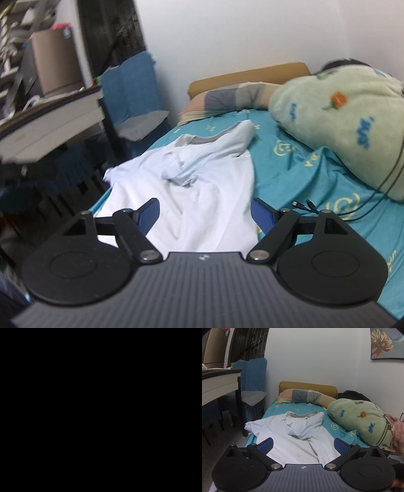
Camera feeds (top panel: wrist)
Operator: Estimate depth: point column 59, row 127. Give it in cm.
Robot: 65.0 centimeters.
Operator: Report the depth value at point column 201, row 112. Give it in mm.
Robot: 914 millimeters.
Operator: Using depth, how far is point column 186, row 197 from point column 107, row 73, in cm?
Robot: 162.5 centimeters.
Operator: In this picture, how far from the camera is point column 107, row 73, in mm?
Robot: 1443 millimeters.
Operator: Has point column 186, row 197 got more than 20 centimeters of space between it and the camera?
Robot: Yes.
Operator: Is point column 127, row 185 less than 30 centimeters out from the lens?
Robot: No.
